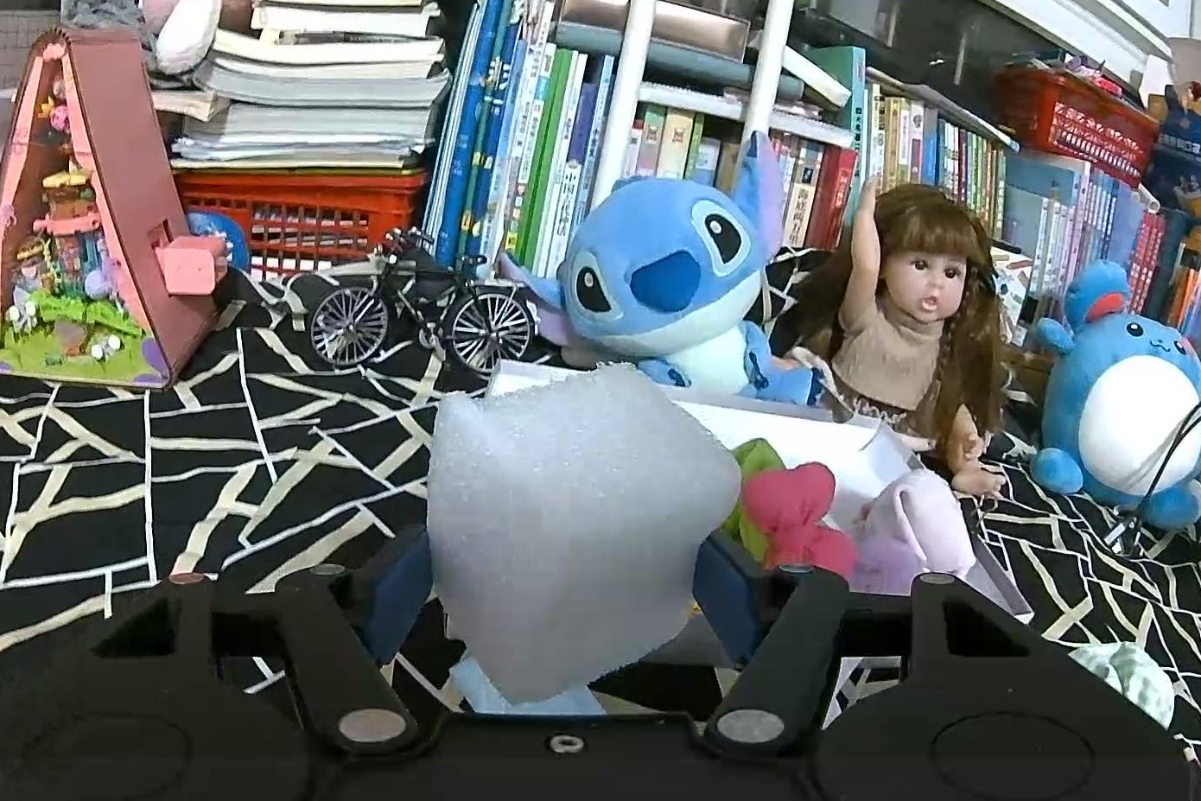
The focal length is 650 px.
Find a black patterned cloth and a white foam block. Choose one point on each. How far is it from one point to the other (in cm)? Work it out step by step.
Black patterned cloth: at (34, 507), depth ≈ 24.5 cm
White foam block: at (576, 499), depth ≈ 11.8 cm
Offset in the image plane ≈ 28.1 cm
Depth offset = 24.5 - 11.8 = 12.7 cm
Total distance = √(offset in the image plane² + depth offset²) = √(28.1² + 12.7²) = 30.8 cm
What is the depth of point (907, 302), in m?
0.450
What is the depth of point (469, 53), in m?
0.448
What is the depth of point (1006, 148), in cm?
54.6
